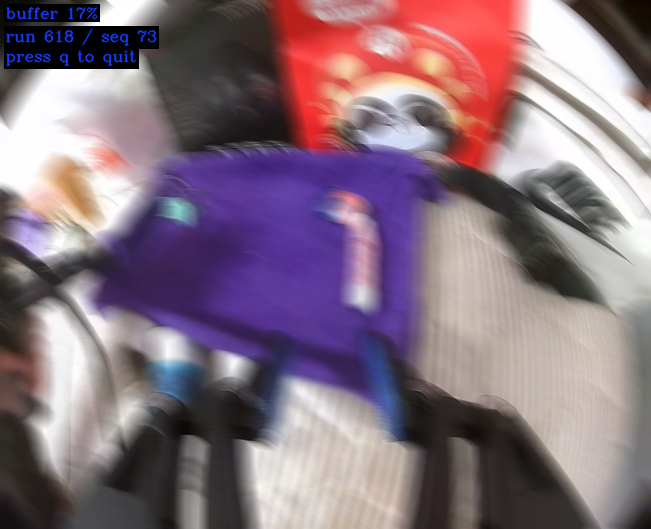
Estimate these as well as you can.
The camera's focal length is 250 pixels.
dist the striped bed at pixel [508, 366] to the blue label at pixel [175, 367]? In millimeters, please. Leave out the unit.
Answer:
257
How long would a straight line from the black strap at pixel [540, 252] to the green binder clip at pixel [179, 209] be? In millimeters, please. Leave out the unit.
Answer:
389
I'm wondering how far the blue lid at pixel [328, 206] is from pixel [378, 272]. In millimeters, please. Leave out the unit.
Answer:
76
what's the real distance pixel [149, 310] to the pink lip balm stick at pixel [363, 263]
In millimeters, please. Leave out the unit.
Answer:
186
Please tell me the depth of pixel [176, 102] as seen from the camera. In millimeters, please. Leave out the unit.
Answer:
234
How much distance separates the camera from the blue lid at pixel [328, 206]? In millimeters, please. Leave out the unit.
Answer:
221
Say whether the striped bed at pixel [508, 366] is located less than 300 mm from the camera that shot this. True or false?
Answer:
true
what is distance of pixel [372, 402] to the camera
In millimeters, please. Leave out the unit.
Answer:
155
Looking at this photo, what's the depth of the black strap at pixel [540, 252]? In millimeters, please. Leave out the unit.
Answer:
167
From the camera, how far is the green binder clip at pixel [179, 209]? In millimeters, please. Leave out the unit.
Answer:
256
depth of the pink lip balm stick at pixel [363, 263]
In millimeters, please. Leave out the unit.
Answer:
195
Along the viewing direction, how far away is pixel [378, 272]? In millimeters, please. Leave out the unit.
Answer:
201
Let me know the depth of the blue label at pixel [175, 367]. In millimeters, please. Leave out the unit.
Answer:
149
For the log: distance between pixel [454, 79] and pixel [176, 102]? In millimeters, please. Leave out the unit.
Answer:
343
